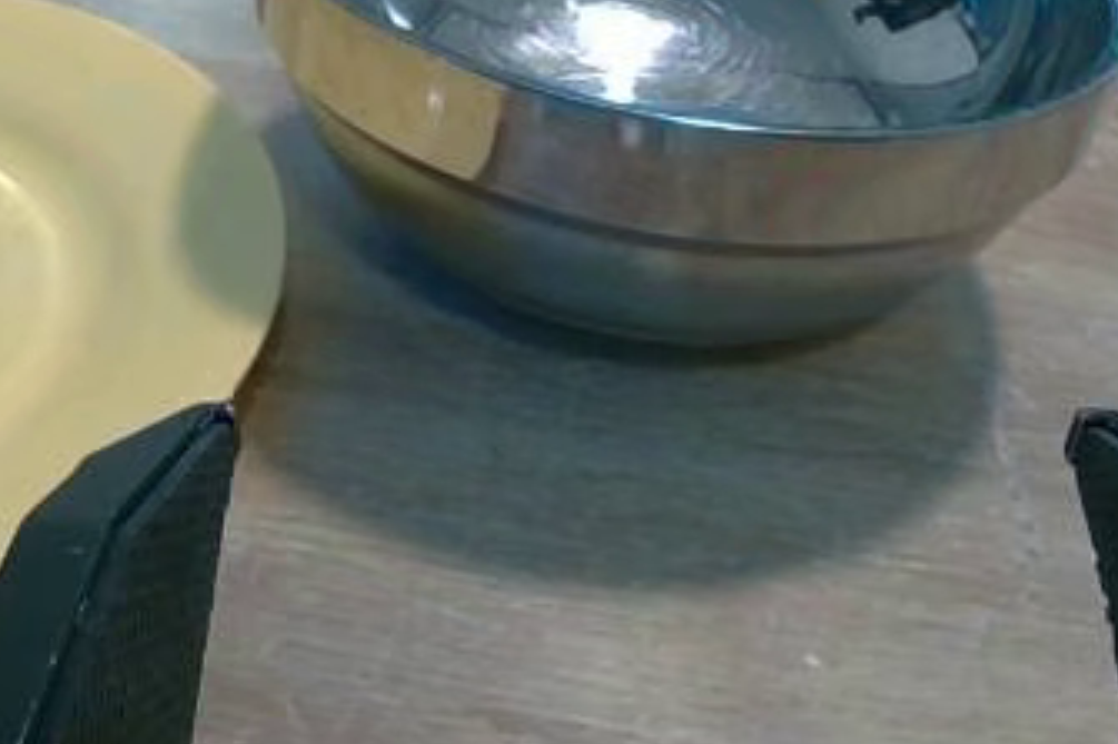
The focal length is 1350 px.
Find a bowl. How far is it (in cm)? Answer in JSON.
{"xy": [699, 45], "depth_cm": 30.1}
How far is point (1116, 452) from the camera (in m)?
0.101
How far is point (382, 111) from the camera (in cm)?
21.8
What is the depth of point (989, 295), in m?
0.291
